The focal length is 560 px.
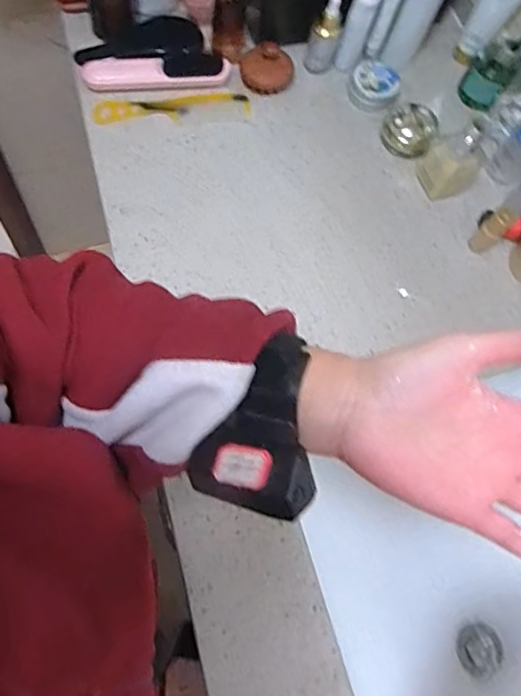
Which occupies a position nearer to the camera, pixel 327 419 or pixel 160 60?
pixel 327 419

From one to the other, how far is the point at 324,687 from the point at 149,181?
557 millimetres

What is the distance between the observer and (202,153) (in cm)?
71.1

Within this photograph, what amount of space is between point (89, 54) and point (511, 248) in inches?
24.23

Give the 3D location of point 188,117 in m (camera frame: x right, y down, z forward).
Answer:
(-0.097, -0.312, 0.720)

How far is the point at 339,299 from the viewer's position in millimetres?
664

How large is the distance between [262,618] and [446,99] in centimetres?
86.2

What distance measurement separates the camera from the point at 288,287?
25.87 inches

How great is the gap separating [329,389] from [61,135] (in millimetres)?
985

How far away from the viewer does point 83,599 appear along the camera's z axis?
10.25 inches

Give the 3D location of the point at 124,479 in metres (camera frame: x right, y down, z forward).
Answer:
(-0.077, 0.072, 0.320)

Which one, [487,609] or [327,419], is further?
[487,609]

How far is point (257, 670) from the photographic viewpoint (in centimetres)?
53.4

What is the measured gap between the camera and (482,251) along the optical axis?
713mm

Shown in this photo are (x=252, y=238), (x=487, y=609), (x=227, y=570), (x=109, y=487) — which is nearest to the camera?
(x=109, y=487)

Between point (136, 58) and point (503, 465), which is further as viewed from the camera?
point (136, 58)

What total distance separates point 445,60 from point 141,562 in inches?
36.45

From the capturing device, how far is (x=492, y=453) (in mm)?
315

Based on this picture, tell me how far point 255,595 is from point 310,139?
54.2cm

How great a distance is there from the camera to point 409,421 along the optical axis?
0.304 m

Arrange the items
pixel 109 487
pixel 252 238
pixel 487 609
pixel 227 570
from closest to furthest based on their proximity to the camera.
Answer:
1. pixel 109 487
2. pixel 227 570
3. pixel 252 238
4. pixel 487 609

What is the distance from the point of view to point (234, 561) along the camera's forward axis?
0.561 m

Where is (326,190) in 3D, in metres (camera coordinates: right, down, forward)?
(0.084, -0.204, 0.710)
